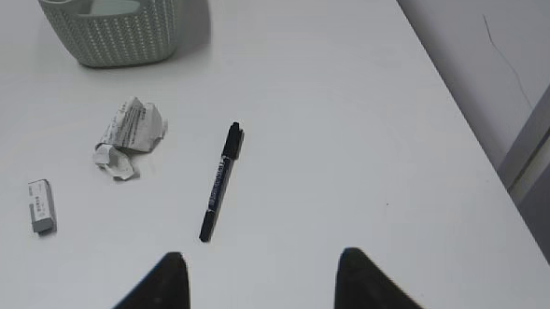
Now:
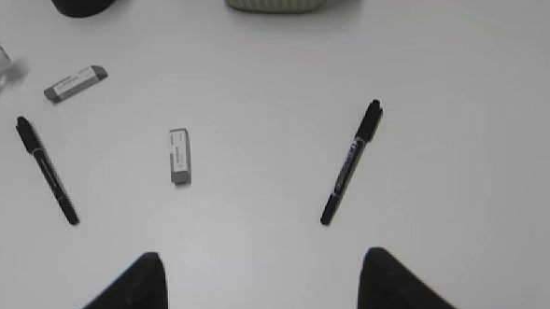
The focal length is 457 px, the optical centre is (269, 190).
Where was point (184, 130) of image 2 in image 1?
[44, 180]
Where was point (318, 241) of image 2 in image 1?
[201, 258]
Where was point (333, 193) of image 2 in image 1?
[208, 209]
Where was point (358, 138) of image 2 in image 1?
[224, 157]
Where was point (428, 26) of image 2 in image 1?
[271, 60]
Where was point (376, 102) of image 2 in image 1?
[236, 124]
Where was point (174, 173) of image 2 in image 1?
[35, 222]
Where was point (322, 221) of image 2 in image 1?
[201, 238]
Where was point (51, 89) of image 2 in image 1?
out of view
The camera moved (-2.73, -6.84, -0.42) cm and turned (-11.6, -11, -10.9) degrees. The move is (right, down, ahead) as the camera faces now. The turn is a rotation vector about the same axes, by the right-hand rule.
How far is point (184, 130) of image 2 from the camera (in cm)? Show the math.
Match in image 1: (44, 180)
Lens distortion: small
Corrected for the turn = (44, 180) rotated by (11.6, 11, 10.9) degrees = (153, 57)
Shift in y = 57 − 130 = -73 px
Pixels from centre = 57 − 190 = -133 px
Depth = (focal length × move down − pixels from centre × move ahead) / shift = (457 × (-6.84) − (-133) × (-0.42)) / (-73) = (-3125.88 − 55.86) / (-73) = -3181.74 / (-73) = 43.6 cm
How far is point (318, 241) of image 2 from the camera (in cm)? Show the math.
Match in image 1: (201, 258)
Lens distortion: small
Corrected for the turn = (201, 258) rotated by (11.6, 11, 10.9) degrees = (287, 159)
Shift in y = 159 − 241 = -82 px
Pixels from centre = 159 − 190 = -31 px
Depth = (focal length × move down − pixels from centre × move ahead) / shift = (457 × (-6.84) − (-31) × (-0.42)) / (-82) = (-3125.88 − 13.02) / (-82) = -3138.9 / (-82) = 38.3 cm
